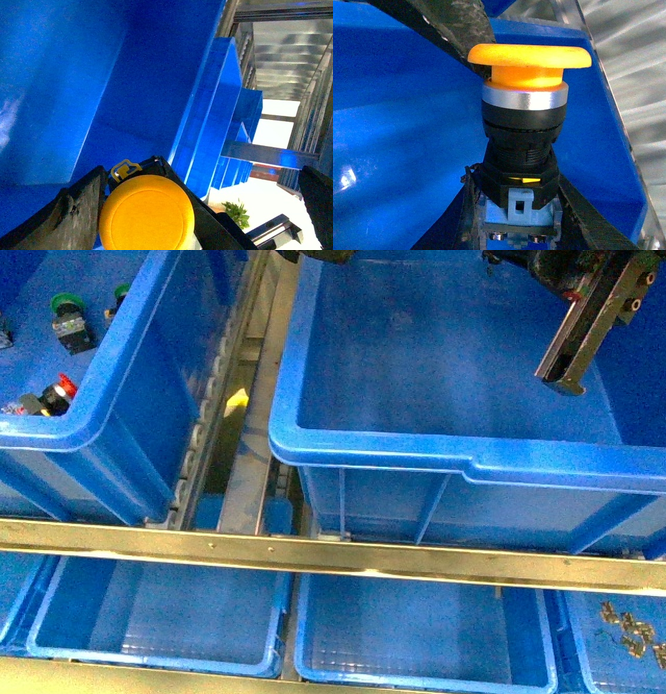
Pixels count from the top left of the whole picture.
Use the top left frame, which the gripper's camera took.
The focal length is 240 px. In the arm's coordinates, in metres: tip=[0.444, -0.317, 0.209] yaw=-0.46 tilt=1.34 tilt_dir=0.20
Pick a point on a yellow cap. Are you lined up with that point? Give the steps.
Yellow cap: pixel (145, 216)
Where the gripper would land, going straight down: (158, 168)
Error right in the image ≈ -0.006 m
Error up in the image ≈ -0.019 m
Image right, in the arm's axes = (cos(yaw), sin(yaw)) = (cos(-0.46), sin(-0.46)) = (0.896, -0.444)
Image up, in the arm's axes = (-sin(yaw), cos(yaw)) = (0.444, 0.896)
Move = error right × image right + error up × image up = -0.006 × (0.896, -0.444) + (-0.019) × (0.444, 0.896) = (-0.014, -0.014) m
New position = tip + move = (0.444, -0.317) + (-0.014, -0.014) = (0.430, -0.331) m
Distance to move = √((-0.014)² + (-0.014)²) = 0.01980 m
Lined up (within 0.02 m)? 0.01980 < 0.02, so yes
